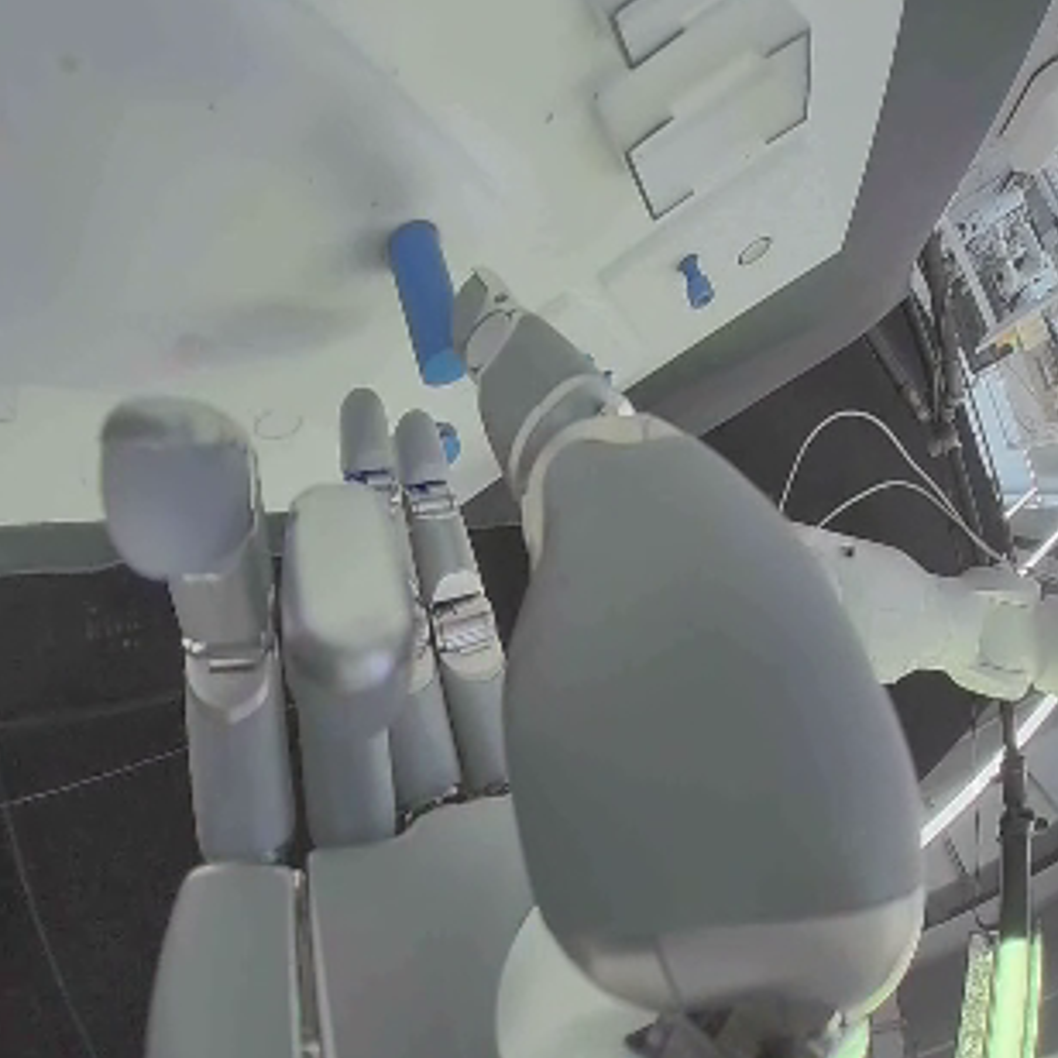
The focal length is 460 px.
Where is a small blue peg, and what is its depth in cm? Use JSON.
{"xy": [427, 304], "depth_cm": 11.9}
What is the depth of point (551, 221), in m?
0.162
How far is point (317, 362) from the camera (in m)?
0.166
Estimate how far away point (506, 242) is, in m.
0.162
